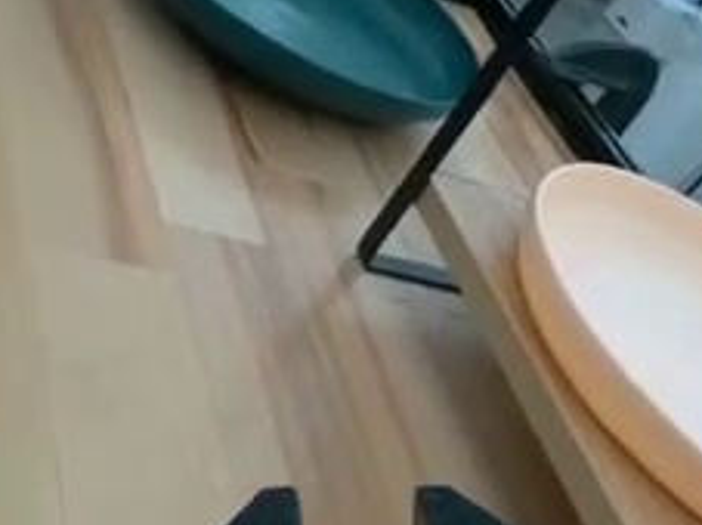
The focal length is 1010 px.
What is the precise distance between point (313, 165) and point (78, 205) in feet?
0.425

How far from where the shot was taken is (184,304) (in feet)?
1.035

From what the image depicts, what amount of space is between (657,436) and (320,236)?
15.6cm

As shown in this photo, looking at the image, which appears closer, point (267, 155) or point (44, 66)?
point (44, 66)

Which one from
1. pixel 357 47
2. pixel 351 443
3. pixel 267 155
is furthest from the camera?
pixel 357 47

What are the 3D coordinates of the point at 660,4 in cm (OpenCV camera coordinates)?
(106.6, -88.9, 366.7)

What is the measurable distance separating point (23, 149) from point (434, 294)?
6.55 inches

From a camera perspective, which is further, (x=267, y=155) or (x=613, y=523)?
(x=267, y=155)

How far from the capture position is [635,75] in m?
0.673

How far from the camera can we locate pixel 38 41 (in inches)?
15.12

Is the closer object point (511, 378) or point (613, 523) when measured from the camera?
point (613, 523)

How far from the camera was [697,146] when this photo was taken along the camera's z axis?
106.56 inches

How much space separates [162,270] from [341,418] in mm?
75

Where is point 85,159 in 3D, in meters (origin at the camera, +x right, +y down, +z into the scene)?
(-0.092, -0.035, 0.344)

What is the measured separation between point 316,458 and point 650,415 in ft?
0.313

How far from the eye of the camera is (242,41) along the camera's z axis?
419 mm

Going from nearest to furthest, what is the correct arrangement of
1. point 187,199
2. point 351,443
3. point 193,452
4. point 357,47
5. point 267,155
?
point 193,452 → point 351,443 → point 187,199 → point 267,155 → point 357,47

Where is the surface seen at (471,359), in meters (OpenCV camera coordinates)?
(0.045, 0.037, 0.380)

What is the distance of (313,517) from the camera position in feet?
0.905

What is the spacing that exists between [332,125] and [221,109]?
64mm

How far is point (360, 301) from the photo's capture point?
0.371 m

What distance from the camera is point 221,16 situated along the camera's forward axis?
0.415 meters

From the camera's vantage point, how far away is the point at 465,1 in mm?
700
